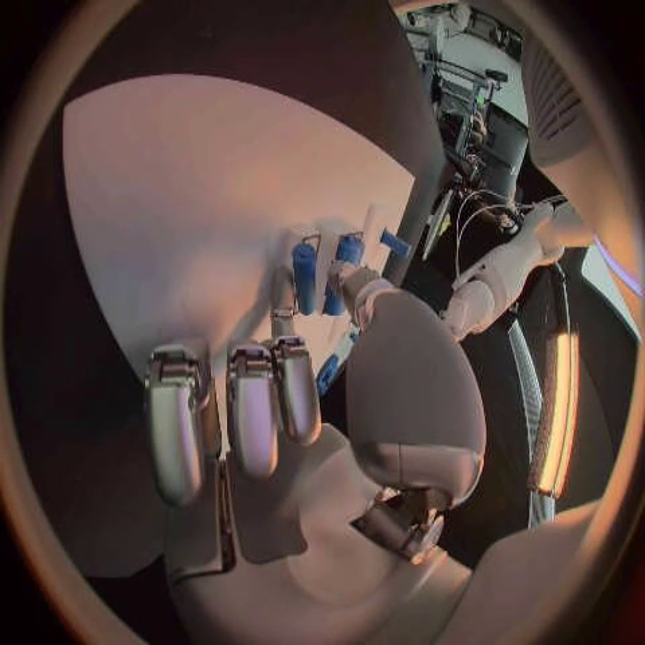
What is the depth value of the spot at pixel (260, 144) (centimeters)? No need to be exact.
7 centimeters

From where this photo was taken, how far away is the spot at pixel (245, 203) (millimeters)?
82 millimeters

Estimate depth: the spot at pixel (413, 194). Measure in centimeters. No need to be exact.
28 centimeters

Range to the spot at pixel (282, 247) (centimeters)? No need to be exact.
12 centimeters

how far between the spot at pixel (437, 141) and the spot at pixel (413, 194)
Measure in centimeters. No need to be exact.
15 centimeters

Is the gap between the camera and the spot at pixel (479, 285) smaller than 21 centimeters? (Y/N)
N

